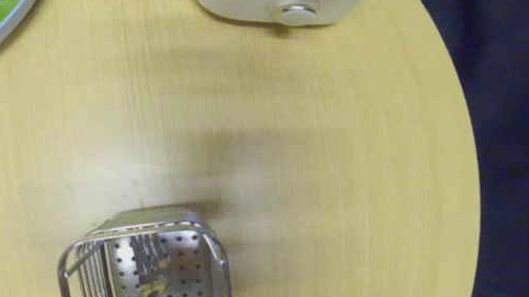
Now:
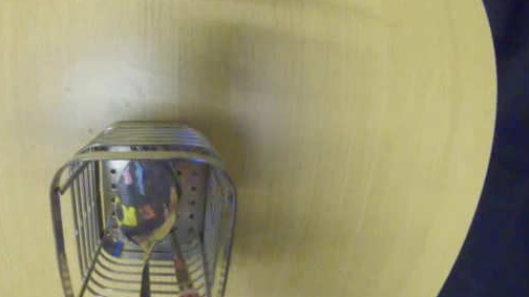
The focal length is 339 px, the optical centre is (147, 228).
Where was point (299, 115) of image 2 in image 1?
[286, 181]
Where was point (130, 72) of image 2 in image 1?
[123, 164]
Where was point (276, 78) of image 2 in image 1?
[257, 149]
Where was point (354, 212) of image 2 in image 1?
[359, 262]
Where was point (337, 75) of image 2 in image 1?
[313, 133]
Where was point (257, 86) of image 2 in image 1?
[241, 160]
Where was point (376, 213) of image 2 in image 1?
[381, 257]
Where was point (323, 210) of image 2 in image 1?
[329, 266]
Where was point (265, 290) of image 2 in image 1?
out of view
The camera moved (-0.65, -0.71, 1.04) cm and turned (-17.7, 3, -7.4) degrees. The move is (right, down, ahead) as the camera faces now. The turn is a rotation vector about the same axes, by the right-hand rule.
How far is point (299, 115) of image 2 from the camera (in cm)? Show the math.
In image 1: (286, 181)
Lens distortion: too large to triangulate
Estimated depth ≈ 20.2 cm
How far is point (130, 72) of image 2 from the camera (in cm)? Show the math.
In image 1: (123, 164)
Lens distortion: too large to triangulate
Estimated depth ≈ 19.8 cm
